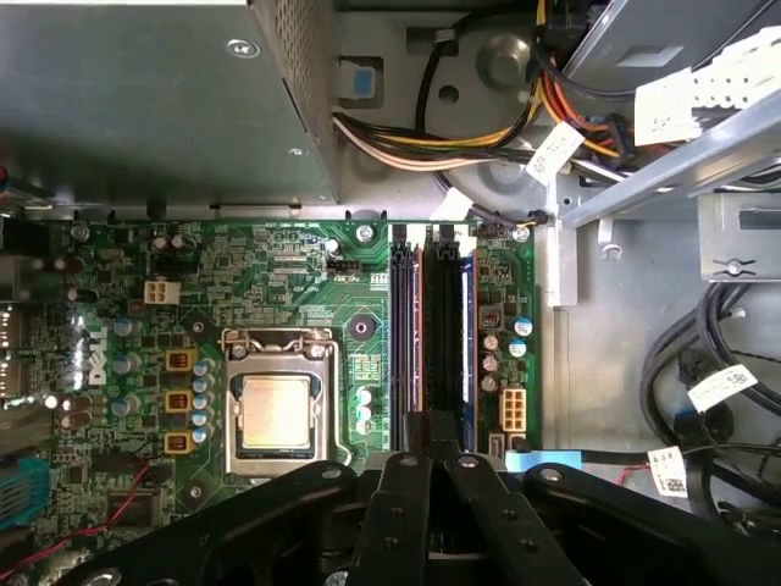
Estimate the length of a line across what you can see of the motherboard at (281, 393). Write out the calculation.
True span: about 24.0 cm
Endpoints: (10, 404), (538, 384)
Apparent span = sqrt((538 - 10)^2 + (404 - 384)^2) = 528 px
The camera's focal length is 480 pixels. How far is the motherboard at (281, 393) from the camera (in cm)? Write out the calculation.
Depth = focal length * true span / apparent span = 480 * 24.0 / 528 = 21.8 cm
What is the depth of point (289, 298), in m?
0.221
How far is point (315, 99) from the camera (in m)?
0.155
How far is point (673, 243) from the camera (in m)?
0.241
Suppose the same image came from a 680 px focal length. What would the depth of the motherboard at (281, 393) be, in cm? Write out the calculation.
Depth = focal length * true span / apparent span = 680 * 24.0 / 528 = 30.9 cm
